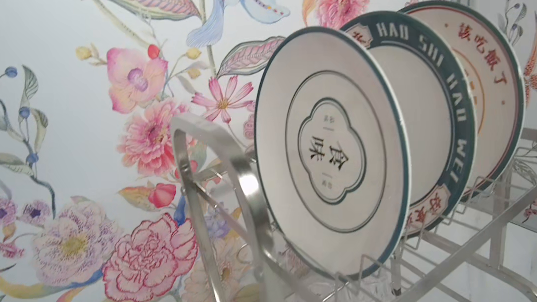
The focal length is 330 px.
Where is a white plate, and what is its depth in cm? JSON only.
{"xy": [474, 37], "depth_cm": 30.4}
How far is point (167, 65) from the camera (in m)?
0.504
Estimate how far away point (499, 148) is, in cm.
29.1
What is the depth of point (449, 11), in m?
0.315
